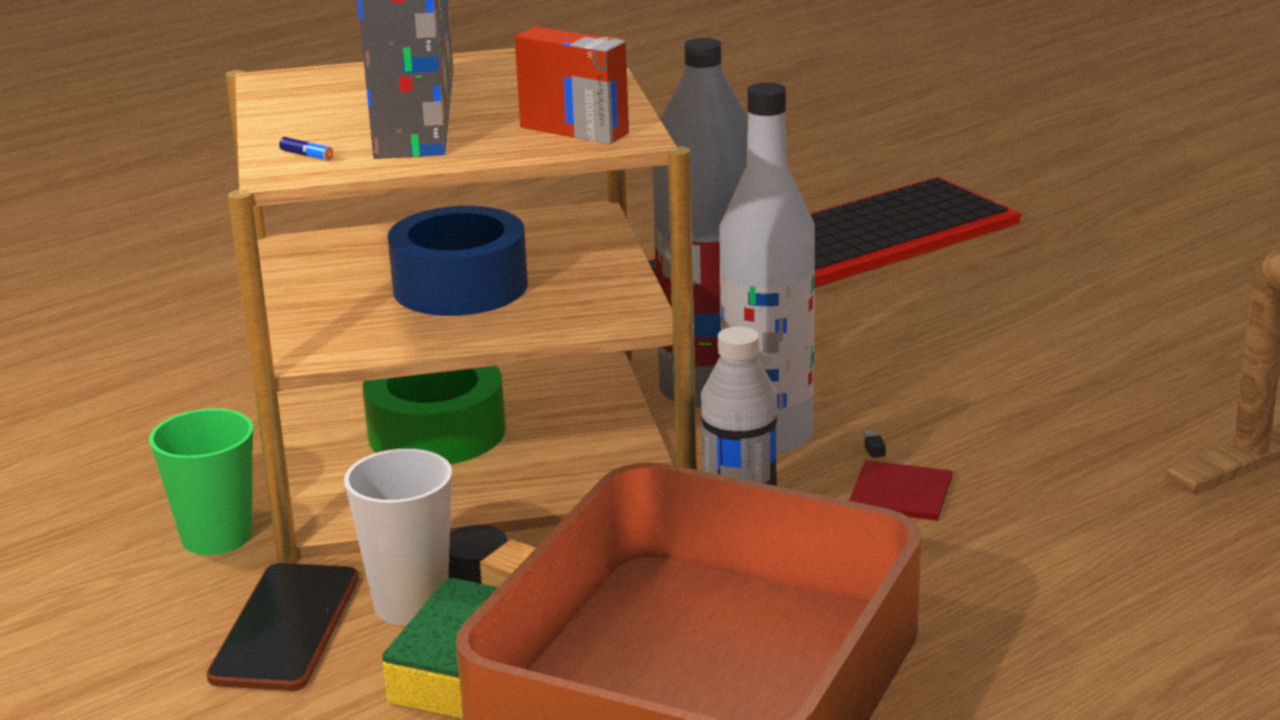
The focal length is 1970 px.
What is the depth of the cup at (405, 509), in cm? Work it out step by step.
Actual size ≈ 11.1 cm
Opposite edges: (391, 450), (427, 600)
Apparent size = √((427 − 391)² + (600 − 450)²) = 154 px
Depth = focal length × actual size / apparent size = 1970 × 11.1 / 154 = 142.0 cm
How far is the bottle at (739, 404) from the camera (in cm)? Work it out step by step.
Actual size ≈ 11.3 cm
Opposite edges: (739, 327), (739, 477)
Apparent size = 477 − 327 = 150 px
Depth = focal length × actual size / apparent size = 1970 × 11.3 / 150 = 148.4 cm
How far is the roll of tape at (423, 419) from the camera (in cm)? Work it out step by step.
Actual size ≈ 11.2 cm
Opposite edges: (367, 426), (504, 411)
Apparent size = √((504 − 367)² + (426 − 411)²) = 138 px
Depth = focal length × actual size / apparent size = 1970 × 11.2 / 138 = 159.9 cm
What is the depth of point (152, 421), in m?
1.706
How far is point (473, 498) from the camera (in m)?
1.551
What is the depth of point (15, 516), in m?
1.569
